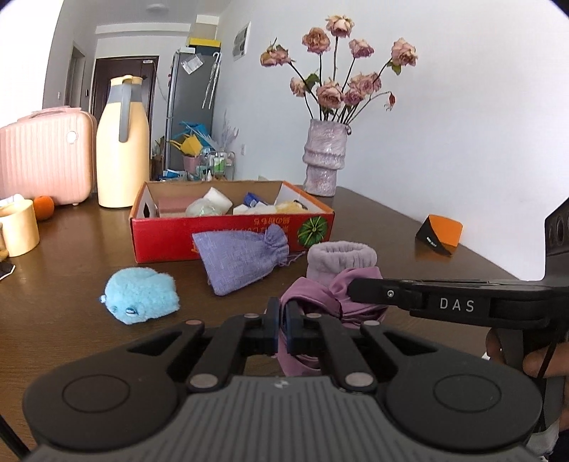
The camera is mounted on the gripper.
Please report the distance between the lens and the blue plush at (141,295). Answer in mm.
241
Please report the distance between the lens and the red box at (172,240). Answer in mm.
358
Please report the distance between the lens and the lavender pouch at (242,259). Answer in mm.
337
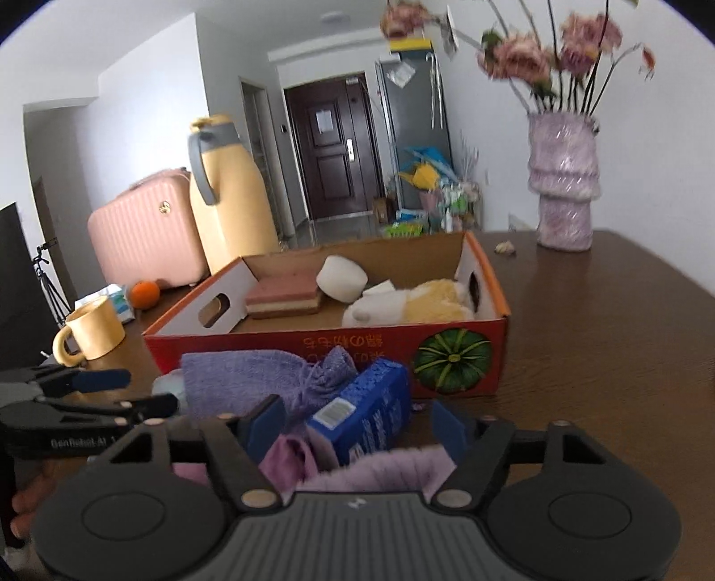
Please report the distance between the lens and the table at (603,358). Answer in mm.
249
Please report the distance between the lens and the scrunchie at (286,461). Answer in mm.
160
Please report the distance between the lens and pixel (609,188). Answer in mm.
561
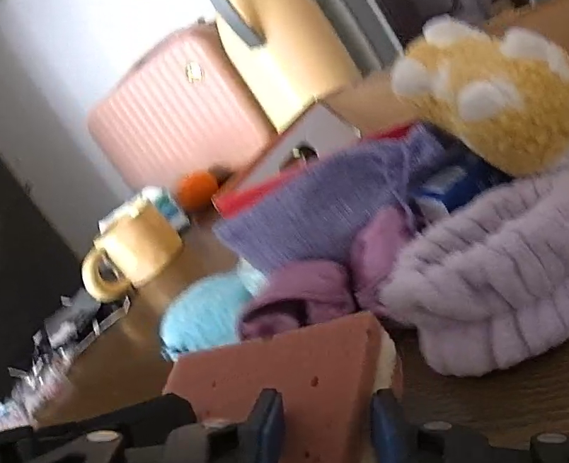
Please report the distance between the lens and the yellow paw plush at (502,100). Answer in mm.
197
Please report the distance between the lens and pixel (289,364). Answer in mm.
162
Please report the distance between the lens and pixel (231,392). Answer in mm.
169
